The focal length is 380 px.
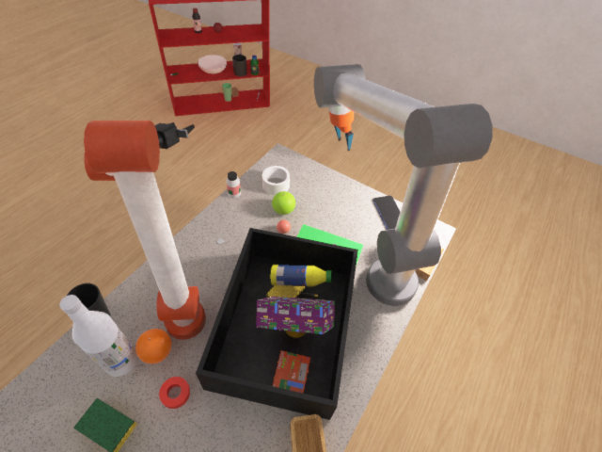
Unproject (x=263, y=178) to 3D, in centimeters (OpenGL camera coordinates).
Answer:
(-12.4, 15.8, -126.5)

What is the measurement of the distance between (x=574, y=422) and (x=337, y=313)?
4.036ft

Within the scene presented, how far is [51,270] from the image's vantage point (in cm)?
179.4

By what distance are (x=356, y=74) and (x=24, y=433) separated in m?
1.155

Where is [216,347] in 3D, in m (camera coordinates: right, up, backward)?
(-0.197, -0.285, -0.890)

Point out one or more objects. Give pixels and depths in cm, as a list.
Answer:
- box (292, 372): 89.2 cm
- phone (388, 211): 126.0 cm
- bottle (233, 185): 121.9 cm

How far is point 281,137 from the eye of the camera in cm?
250.9

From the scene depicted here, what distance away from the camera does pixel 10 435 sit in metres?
0.808

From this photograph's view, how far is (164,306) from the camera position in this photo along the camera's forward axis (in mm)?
870

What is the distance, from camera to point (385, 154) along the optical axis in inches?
96.80

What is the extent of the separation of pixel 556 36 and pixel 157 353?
262.3cm

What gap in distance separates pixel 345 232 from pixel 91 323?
740 mm

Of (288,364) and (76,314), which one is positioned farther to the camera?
(288,364)

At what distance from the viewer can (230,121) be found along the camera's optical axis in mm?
2576

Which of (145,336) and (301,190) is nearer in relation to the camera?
(145,336)

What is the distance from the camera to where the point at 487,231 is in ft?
6.914

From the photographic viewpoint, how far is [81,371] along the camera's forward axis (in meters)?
0.897

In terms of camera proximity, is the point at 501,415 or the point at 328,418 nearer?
the point at 328,418
